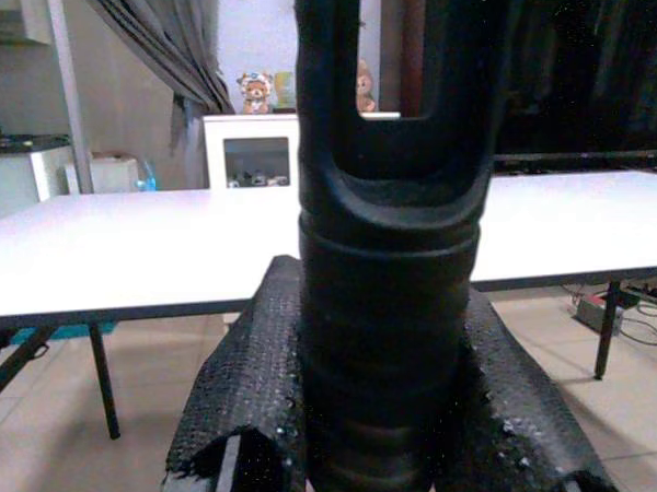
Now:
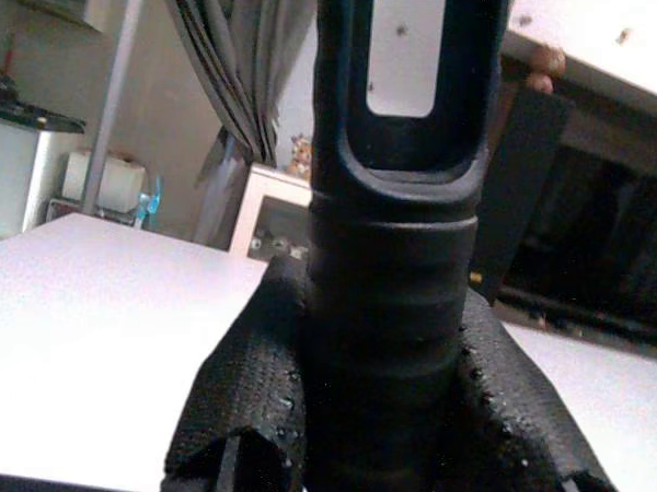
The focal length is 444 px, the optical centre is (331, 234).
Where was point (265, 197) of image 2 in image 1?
[225, 140]
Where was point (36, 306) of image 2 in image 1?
[15, 248]
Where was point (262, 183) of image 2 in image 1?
[218, 128]
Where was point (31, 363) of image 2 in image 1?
[10, 273]
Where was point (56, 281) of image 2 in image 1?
[32, 233]
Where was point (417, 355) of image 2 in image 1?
on the gripper
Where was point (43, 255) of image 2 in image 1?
[23, 222]
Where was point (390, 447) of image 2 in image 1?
on the gripper
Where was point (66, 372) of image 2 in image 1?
[35, 272]
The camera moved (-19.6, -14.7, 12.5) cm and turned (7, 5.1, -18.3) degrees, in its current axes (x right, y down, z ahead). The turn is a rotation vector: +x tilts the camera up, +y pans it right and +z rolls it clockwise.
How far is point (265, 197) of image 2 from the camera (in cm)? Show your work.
Match in image 1: (225, 140)
Lens distortion: small
With the camera's turn undone = (225, 140) rotated by (-7, -5.1, 18.3) degrees = (212, 159)
Parallax in x = 212 - 265 = -53 px
Pixels from centre = 212 - 331 = -119 px
Depth = (focal length × move right - pixels from centre × move ahead) / parallax = (444 × (-19.6) - (-119) × 12.5) / (-53) = (-8702.4 - (-1487.5)) / (-53) = -7214.9 / (-53) = 136.1 cm
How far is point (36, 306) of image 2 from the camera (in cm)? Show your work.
Match in image 1: (15, 248)
Lens distortion: small
With the camera's turn undone = (15, 248) rotated by (-7, -5.1, 18.3) degrees = (-43, 191)
Parallax in y = 191 - 306 = -115 px
Pixels from centre = 191 - 234 = -43 px
Depth = (focal length × move down - pixels from centre × move ahead) / parallax = (444 × (-14.7) - (-43) × 12.5) / (-115) = (-6526.8 - (-537.5)) / (-115) = -5989.3 / (-115) = 52.1 cm
